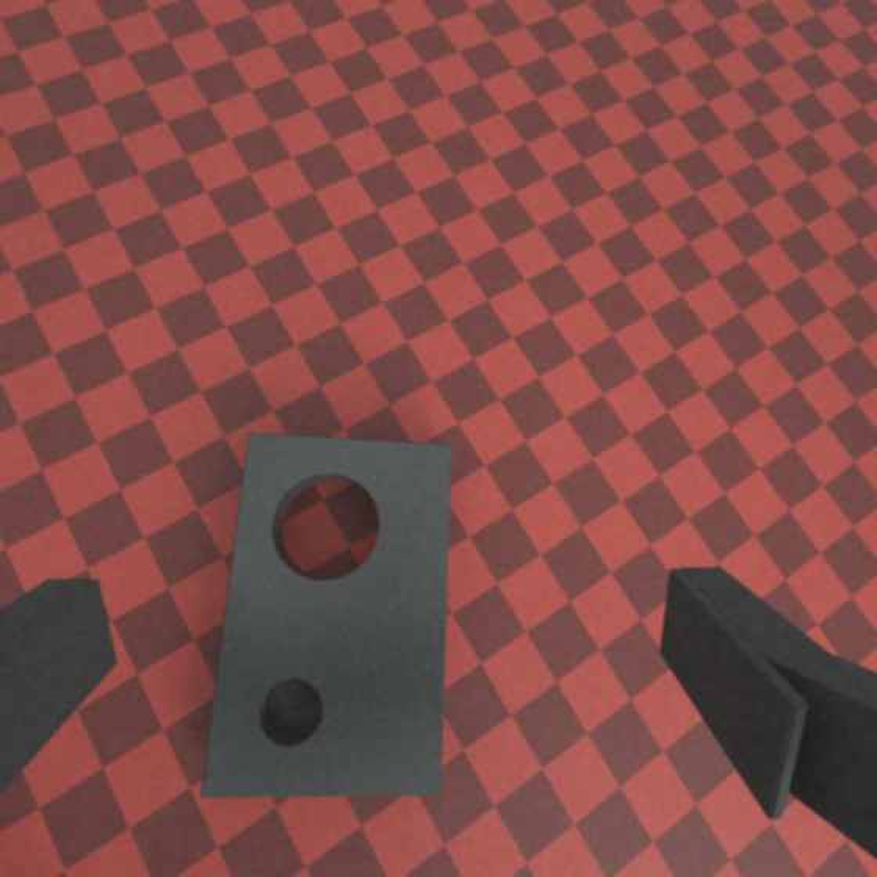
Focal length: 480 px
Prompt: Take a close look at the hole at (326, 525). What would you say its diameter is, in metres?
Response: 0.03

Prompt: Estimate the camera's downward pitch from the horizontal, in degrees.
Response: 75

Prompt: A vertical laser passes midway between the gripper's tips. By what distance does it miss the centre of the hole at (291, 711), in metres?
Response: 0.03

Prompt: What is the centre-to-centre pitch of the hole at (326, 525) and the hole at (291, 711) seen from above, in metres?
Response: 0.04

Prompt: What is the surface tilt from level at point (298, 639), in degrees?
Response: 0

